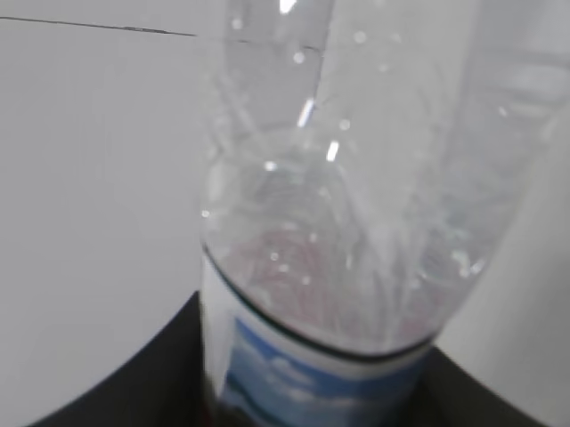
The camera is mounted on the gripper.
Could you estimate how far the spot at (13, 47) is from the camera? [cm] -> 37.1 cm
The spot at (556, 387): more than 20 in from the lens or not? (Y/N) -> N
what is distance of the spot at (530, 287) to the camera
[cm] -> 24.0 cm
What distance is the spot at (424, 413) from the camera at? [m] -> 0.069 m
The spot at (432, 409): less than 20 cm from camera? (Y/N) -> Y
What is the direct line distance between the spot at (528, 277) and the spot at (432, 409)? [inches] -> 8.0 in
